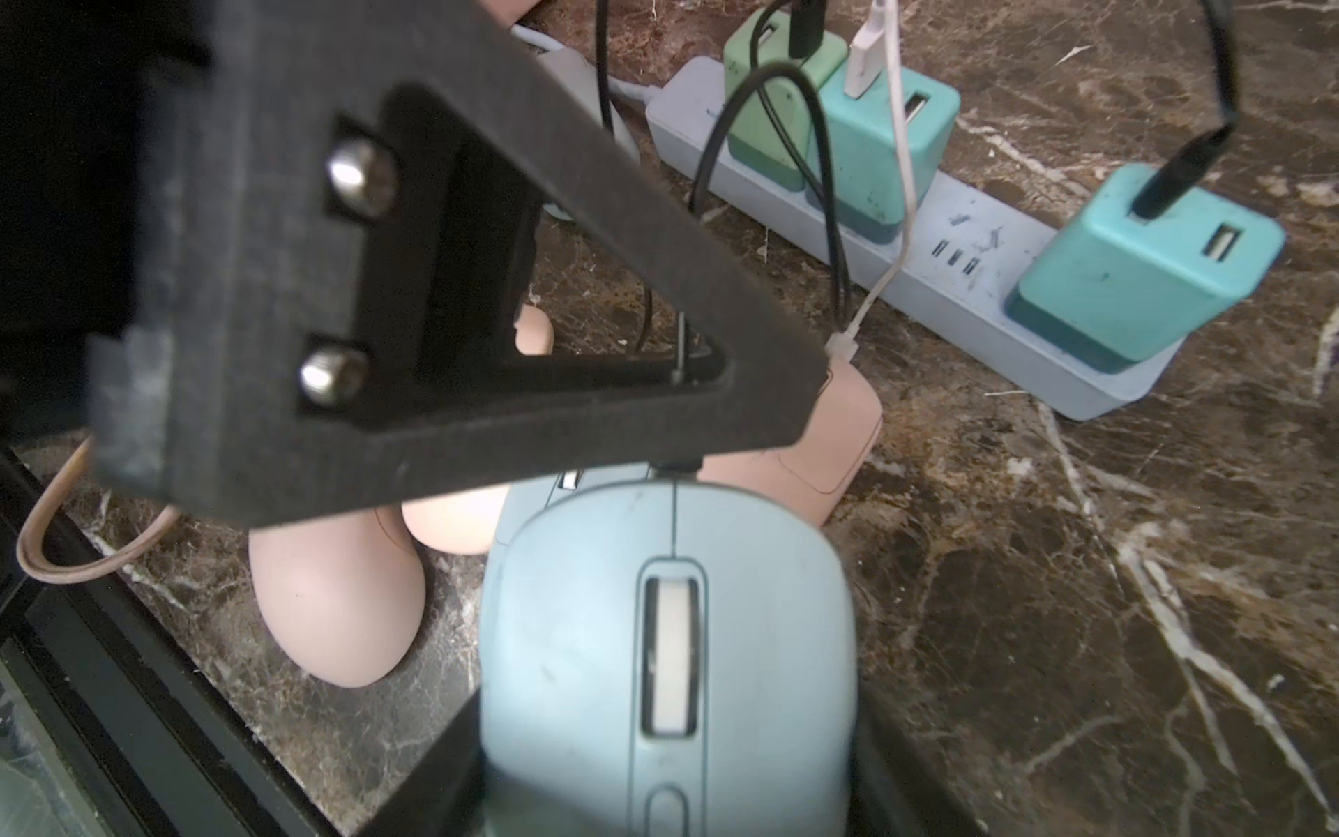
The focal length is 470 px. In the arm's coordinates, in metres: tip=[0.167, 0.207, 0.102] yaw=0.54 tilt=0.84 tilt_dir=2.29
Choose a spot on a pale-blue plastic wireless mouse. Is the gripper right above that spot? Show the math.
Pale-blue plastic wireless mouse: pixel (665, 651)
Where the gripper would land: (669, 682)
Gap right in the picture ≈ 0.005 m
Gap up in the picture ≈ 0.007 m
Picture right, in the arm's axes = (cos(yaw), sin(yaw)) = (cos(0.54), sin(0.54)) = (0.858, 0.514)
Picture up, in the arm's axes = (-sin(yaw), cos(yaw)) = (-0.514, 0.858)
Move = gap right × picture right + gap up × picture up = 0.005 × (0.858, 0.514) + 0.007 × (-0.514, 0.858) = (0.001, 0.009) m
Target = tip + move = (0.167, 0.207) + (0.001, 0.009) = (0.168, 0.216) m
Distance to move = √(0.001² + 0.009²) = 0.009 m
Lined up (within 0.02 m)? 0.009 < 0.02, so yes
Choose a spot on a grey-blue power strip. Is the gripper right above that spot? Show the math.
Grey-blue power strip: pixel (964, 237)
Where the gripper would land: (669, 682)
Gap right in the picture ≈ 0.102 m
Gap up in the picture ≈ 0.138 m
Picture right, in the arm's axes = (cos(yaw), sin(yaw)) = (cos(0.54), sin(0.54)) = (0.858, 0.514)
Picture up, in the arm's axes = (-sin(yaw), cos(yaw)) = (-0.514, 0.858)
Move = gap right × picture right + gap up × picture up = 0.102 × (0.858, 0.514) + 0.138 × (-0.514, 0.858) = (0.017, 0.171) m
Target = tip + move = (0.167, 0.207) + (0.017, 0.171) = (0.184, 0.378) m
Distance to move = √(0.017² + 0.171²) = 0.172 m
Lined up (within 0.02 m)? 0.172 ≥ 0.02, so no
